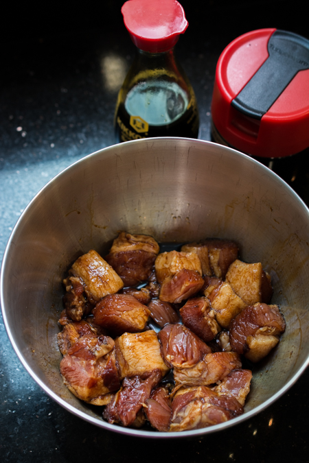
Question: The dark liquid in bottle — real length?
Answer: Roughly 0.064 metres.

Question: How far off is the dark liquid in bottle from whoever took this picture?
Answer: Roughly 0.473 metres.

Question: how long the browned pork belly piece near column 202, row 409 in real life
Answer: Roughly 0.044 metres.

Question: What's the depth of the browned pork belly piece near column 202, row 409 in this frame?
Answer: Roughly 0.385 metres.

